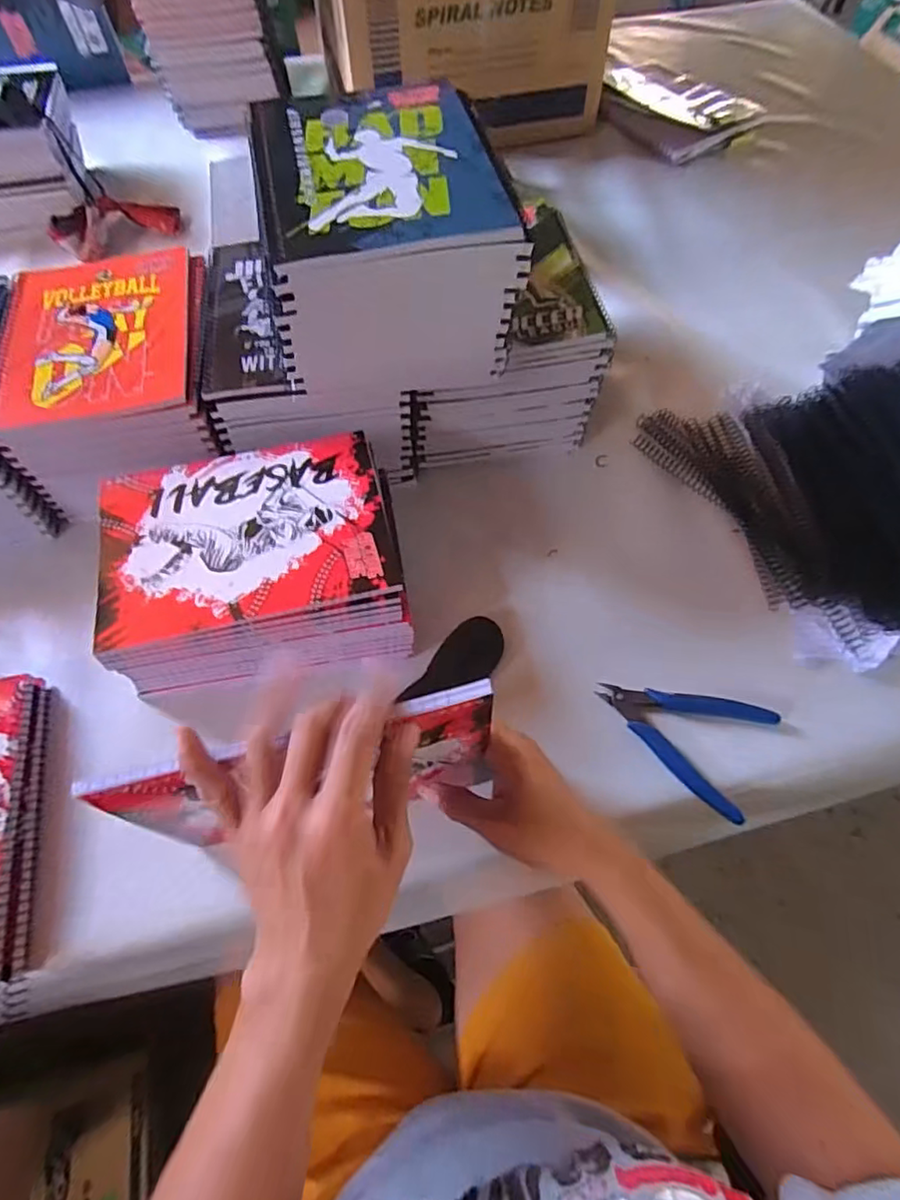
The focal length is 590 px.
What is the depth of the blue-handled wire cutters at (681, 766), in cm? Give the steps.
Endpoints: (598, 686), (744, 823)
Real size ≈ 14.5 cm
Apparent size = √((744 - 598)² + (823 - 686)²) = 200 px
Distance from the camera = focal length · real size / apparent size = 590 · 14.5 / 200 = 42.8 cm
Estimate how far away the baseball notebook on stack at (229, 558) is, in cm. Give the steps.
Endpoints: (98, 569), (392, 508)
Real size ≈ 21.5 cm
Apparent size = √((392 - 98)² + (569 - 508)²) = 300 px
Distance from the camera = focal length · real size / apparent size = 590 · 21.5 / 300 = 42.3 cm
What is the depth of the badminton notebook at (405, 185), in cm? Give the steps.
Endpoints: (258, 199), (508, 175)
Real size ≈ 16.6 cm
Apparent size = √((508 - 258)² + (199 - 175)²) = 251 px
Distance from the camera = focal length · real size / apparent size = 590 · 16.6 / 251 = 39.0 cm
